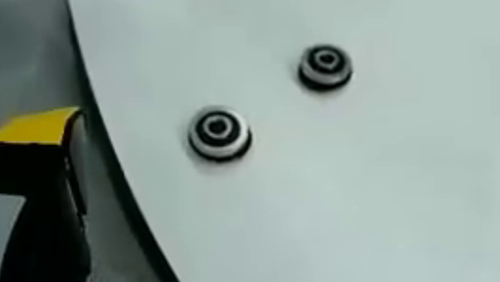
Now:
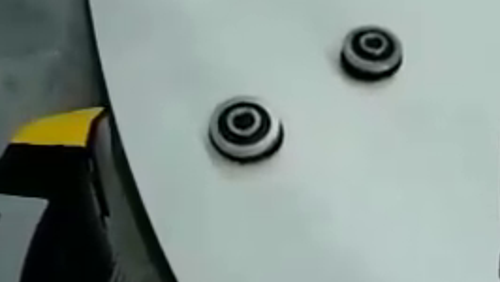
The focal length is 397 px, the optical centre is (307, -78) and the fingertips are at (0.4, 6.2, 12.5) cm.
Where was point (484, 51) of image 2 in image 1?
[431, 65]
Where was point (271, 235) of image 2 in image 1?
[246, 224]
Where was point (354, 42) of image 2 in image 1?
[310, 57]
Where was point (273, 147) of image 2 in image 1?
[243, 149]
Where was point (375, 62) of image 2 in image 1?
[328, 76]
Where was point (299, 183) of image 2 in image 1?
[268, 183]
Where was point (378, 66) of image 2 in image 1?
[331, 79]
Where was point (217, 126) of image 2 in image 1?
[195, 131]
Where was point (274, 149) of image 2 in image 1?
[244, 150]
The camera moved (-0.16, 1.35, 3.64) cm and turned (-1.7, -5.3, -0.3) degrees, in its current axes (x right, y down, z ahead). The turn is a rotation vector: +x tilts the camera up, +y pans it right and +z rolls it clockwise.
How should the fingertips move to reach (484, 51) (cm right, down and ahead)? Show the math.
In image 1: (431, 65)
Lens distortion: too large to triangulate
Depth by eye ≈ 28.4 cm
Right of the camera ≈ 14.2 cm
Down from the camera ≈ 10.3 cm
Offset = (right, down, depth) - fingertips = (14.2, 10.3, 28.4) - (0.4, 6.2, 12.5) = (13.8, 4.1, 15.9) cm
Would the fingertips close on that exact spot? no
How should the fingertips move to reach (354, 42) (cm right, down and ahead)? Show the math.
In image 1: (310, 57)
Lens distortion: small
Without the rotation = (310, 57) rotated by (1.7, 5.3, 0.3) degrees = (346, 45)
Parallax in x = 346 - 354 = -8 px, too small to triangulate
Depth by eye ≈ 26.9 cm
Right of the camera ≈ 3.3 cm
Down from the camera ≈ 8.4 cm
Offset = (right, down, depth) - fingertips = (3.3, 8.4, 26.9) - (0.4, 6.2, 12.5) = (2.9, 2.2, 14.4) cm
Would the fingertips close on that exact spot? no
